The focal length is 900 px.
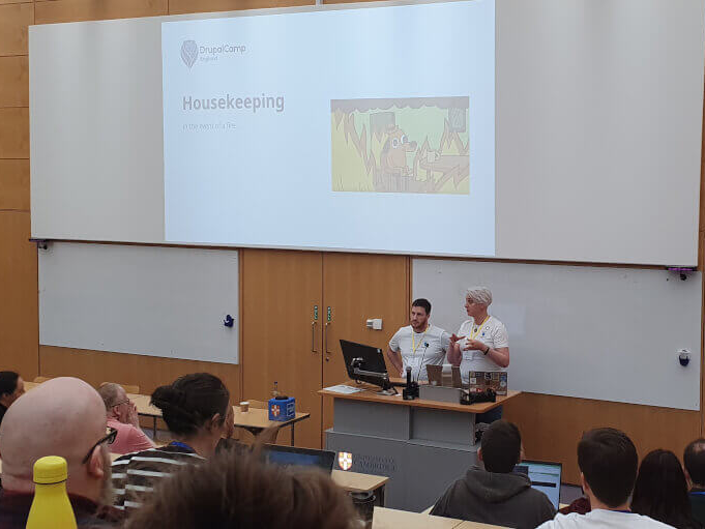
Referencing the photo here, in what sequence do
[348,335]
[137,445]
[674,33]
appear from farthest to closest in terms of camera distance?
[348,335] → [674,33] → [137,445]

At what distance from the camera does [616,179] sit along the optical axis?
7082mm

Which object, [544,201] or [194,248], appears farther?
[194,248]

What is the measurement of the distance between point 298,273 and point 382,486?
11.9 ft

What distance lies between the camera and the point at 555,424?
24.6 ft

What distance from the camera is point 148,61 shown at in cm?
912

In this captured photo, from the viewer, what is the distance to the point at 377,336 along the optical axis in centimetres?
822

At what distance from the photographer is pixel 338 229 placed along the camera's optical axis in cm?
820

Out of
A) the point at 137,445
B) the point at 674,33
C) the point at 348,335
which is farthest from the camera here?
the point at 348,335

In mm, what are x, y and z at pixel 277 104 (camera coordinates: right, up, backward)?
(-697, 1500, -8443)

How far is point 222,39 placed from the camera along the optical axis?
342 inches

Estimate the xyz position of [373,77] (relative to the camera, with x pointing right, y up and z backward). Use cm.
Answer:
(18, 166, -798)

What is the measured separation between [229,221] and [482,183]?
2582mm

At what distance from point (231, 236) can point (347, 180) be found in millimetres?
1374

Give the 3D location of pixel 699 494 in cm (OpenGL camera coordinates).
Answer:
(145, -96, -377)

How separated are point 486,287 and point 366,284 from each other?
1.15m

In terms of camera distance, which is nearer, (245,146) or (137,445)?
(137,445)

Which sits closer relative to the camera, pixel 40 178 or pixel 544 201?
pixel 544 201

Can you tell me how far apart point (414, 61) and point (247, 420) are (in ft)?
11.0

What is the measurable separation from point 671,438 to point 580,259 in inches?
62.2

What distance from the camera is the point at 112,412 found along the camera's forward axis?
17.3ft

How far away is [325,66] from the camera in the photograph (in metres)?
8.19

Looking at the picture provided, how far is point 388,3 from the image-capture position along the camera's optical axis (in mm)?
7896
